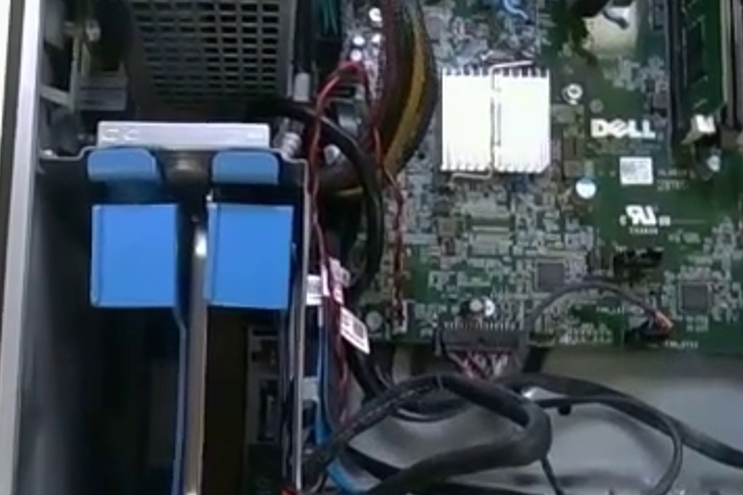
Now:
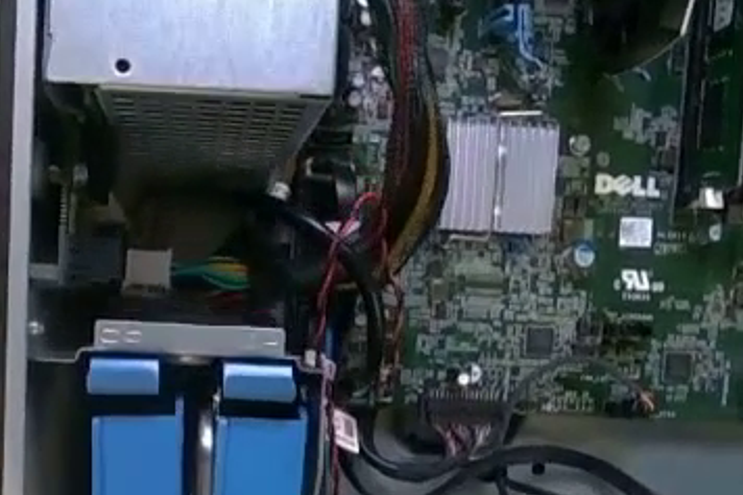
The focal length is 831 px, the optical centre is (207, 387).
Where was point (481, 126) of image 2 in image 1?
[475, 78]
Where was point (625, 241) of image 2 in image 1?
[626, 179]
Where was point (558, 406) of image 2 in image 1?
[575, 338]
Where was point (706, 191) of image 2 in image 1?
[697, 118]
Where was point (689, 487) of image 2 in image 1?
[725, 426]
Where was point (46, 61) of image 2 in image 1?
out of view
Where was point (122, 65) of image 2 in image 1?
out of view
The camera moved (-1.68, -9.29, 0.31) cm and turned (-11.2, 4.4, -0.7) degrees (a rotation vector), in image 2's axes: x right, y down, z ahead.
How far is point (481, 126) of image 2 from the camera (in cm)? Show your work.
In image 1: (475, 78)
Lens distortion: small
Corrected for the turn = (475, 78) rotated by (11.2, -4.4, 0.7) degrees = (434, -111)
Parallax in y = -111 - 126 = -237 px
Pixels from centre = -111 - 387 = -498 px
Depth = (focal length · move down - pixels from centre · move ahead) / parallax = (831 · (-9.29) - (-498) · 0.31) / (-237) = (-7719.99 - (-154.38)) / (-237) = -7565.61 / (-237) = 31.9 cm
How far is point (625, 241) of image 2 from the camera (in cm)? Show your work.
In image 1: (626, 179)
Lens distortion: small
Corrected for the turn = (626, 179) rotated by (11.2, -4.4, 0.7) degrees = (578, 12)
Parallax in y = 12 - 241 = -229 px
Pixels from centre = 12 - 387 = -375 px
Depth = (focal length · move down - pixels from centre · move ahead) / parallax = (831 · (-9.29) - (-375) · 0.31) / (-229) = (-7719.99 - (-116.25)) / (-229) = -7603.74 / (-229) = 33.2 cm
